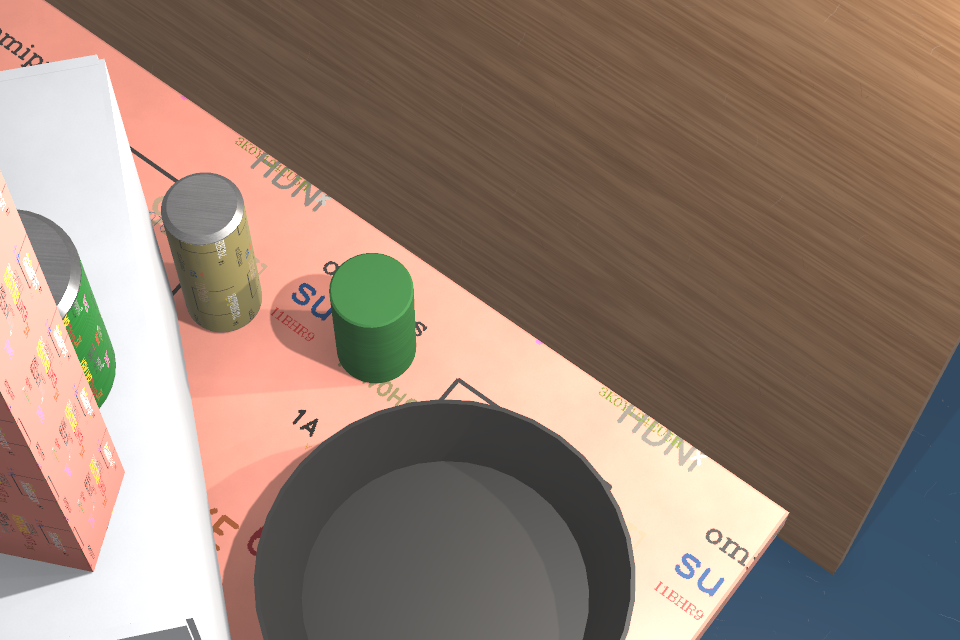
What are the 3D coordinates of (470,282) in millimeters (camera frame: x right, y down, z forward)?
(-10, -40, 2073)

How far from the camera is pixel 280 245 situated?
136.2 centimetres

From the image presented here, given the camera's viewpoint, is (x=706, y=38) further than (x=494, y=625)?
Yes

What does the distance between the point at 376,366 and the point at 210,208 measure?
15.9 centimetres

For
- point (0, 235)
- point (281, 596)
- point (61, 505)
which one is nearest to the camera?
point (0, 235)

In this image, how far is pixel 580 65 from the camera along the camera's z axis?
5.194 ft

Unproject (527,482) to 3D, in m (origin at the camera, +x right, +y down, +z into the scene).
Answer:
(0.032, 0.108, 1.277)

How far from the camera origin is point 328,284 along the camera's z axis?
53.09 inches

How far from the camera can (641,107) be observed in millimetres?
1571

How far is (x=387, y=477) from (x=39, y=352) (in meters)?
0.514

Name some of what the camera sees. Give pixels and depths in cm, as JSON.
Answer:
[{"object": "cylinder", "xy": [373, 317], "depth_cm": 123.9}]

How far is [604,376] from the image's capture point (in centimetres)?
202.9

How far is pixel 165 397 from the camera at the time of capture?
3.416 feet

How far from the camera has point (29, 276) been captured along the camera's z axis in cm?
75.7

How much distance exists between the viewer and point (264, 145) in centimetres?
216.0

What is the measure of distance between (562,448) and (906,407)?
1.698ft

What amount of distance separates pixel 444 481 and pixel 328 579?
10.1 cm

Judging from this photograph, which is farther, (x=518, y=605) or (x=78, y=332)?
(x=518, y=605)
